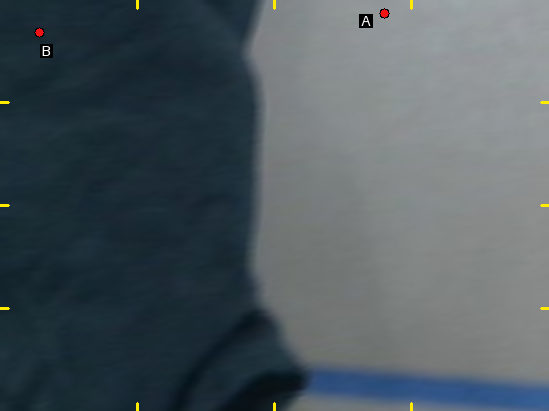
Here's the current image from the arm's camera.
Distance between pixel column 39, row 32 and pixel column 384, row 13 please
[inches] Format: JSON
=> {"answer_in": 4.6}
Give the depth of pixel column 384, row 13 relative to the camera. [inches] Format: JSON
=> {"answer_in": 13.4}
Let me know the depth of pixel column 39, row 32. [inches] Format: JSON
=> {"answer_in": 13.1}
